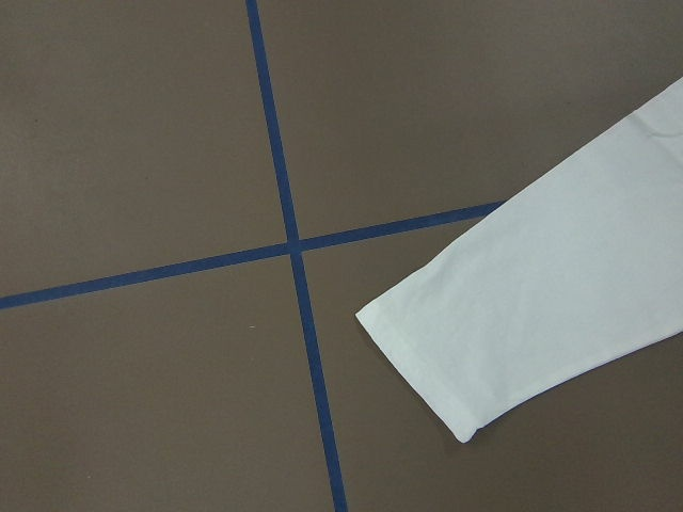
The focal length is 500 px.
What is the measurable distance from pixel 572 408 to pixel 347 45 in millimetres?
360

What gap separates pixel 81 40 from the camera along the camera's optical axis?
0.46 meters

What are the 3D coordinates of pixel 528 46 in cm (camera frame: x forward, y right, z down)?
(44.0, 16.5, -18.9)

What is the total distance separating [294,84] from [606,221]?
291 millimetres

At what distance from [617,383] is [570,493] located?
0.303 feet

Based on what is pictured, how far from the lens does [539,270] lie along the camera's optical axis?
15.96 inches

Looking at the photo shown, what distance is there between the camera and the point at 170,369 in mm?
403

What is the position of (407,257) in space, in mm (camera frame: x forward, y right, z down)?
(413, 54, -1)

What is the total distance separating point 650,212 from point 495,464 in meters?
0.24

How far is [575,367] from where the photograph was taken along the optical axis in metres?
0.39

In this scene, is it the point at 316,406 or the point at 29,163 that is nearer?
the point at 316,406

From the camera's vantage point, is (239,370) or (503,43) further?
(503,43)

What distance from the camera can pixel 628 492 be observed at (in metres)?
0.38

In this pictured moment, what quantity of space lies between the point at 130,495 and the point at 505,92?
0.46 metres

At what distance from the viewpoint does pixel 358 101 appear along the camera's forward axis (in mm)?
436

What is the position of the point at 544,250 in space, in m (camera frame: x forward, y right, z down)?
(0.408, 0.167, -0.007)

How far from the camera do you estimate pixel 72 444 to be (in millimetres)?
396

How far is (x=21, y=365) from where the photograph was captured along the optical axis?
1.341ft

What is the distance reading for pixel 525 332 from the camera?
0.40m

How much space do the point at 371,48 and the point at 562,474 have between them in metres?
0.39
